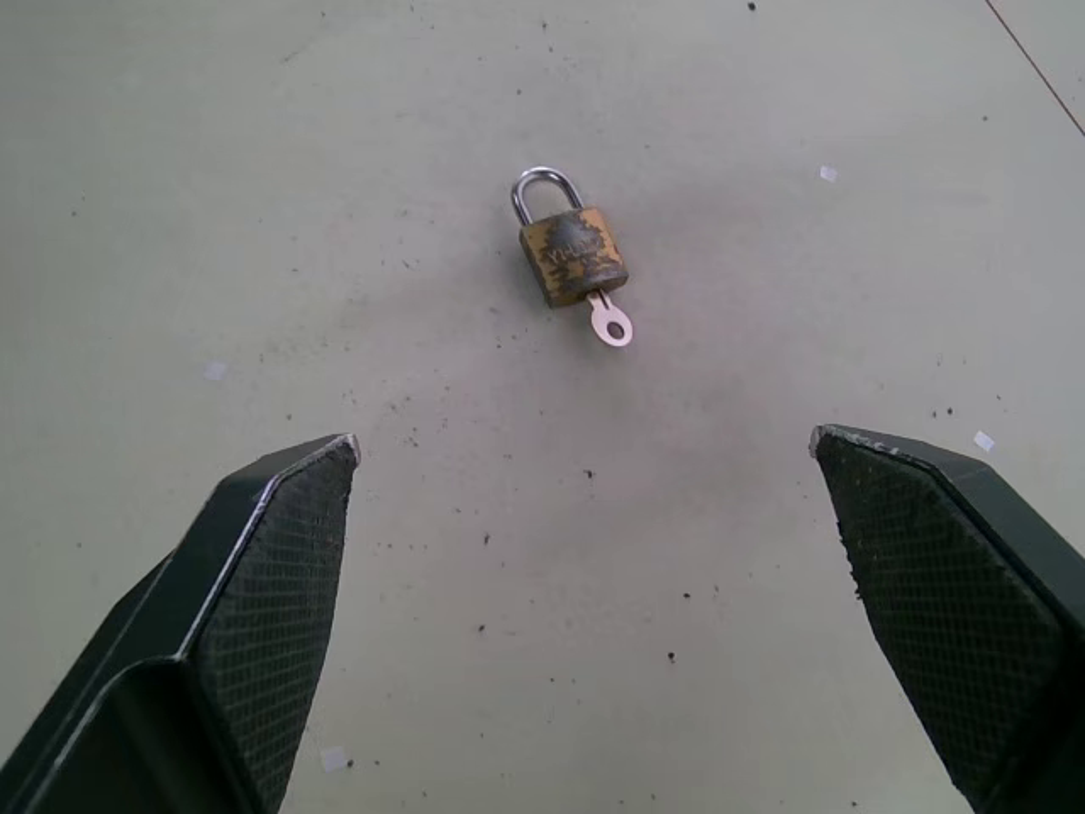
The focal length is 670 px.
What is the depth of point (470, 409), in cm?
17.9
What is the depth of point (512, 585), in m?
0.16
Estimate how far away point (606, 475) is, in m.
0.17
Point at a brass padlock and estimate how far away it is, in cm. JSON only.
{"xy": [570, 250], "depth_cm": 18.5}
